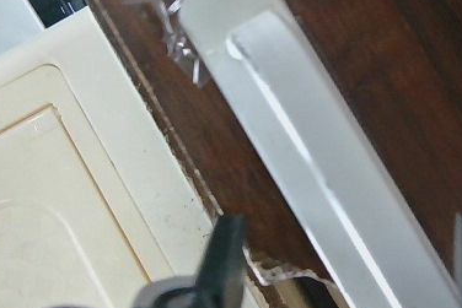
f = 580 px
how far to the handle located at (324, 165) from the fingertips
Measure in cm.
2.7 cm
